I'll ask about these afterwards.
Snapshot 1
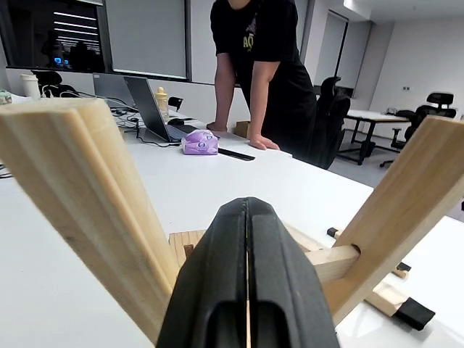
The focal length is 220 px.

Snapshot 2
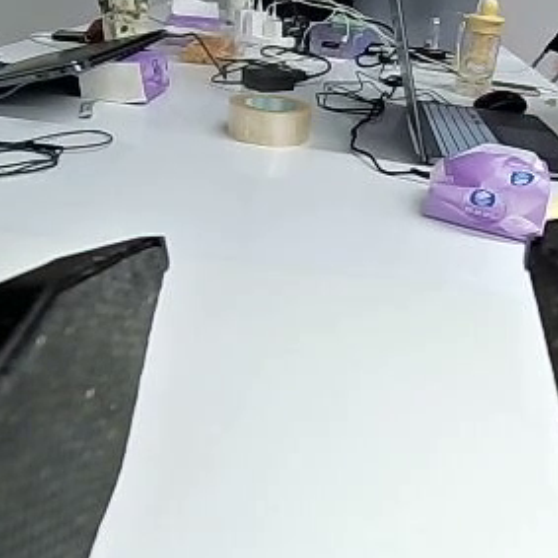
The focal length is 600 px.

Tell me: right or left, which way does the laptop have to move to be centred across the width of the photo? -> left
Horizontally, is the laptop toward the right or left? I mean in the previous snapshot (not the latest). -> left
